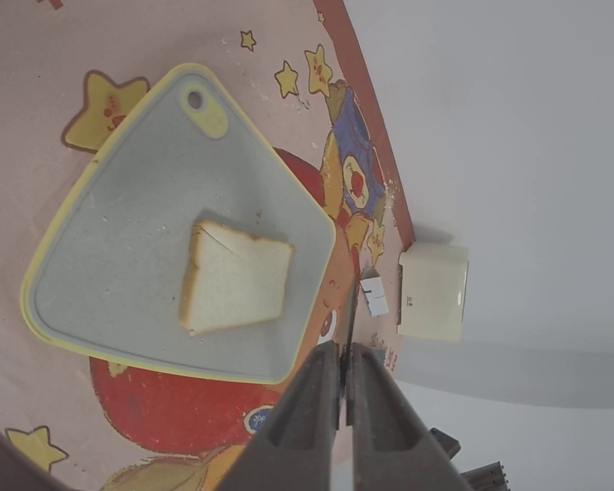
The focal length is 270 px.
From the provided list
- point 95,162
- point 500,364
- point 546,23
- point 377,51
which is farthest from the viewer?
point 500,364

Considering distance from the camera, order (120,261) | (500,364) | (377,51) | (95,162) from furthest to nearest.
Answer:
(500,364)
(377,51)
(120,261)
(95,162)

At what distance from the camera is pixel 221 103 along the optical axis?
181mm

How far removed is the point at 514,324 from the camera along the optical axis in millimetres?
942

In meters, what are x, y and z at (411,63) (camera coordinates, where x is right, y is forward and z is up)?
(0.161, 0.343, 0.284)

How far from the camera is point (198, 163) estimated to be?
0.18 m

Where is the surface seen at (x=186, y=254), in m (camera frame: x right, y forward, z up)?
(-0.083, 0.180, -0.008)

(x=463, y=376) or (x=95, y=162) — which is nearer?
(x=95, y=162)

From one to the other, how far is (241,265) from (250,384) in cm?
12.4

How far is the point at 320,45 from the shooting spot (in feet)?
0.89

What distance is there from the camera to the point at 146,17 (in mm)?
121

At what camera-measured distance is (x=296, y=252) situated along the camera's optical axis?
282 millimetres

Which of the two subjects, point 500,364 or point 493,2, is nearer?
point 493,2

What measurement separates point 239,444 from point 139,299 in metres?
0.19

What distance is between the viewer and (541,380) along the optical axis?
913 mm

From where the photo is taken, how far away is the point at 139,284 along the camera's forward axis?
0.508 ft

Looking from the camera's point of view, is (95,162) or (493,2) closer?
(95,162)

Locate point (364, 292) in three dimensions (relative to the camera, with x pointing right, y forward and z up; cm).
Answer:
(9.6, 44.9, -8.1)

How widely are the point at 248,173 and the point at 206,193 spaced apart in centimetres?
4.4

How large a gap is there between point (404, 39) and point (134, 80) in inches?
14.78

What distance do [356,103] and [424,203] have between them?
336 millimetres

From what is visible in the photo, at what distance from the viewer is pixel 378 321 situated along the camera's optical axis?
533 millimetres

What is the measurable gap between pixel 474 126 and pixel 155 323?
51.5 cm
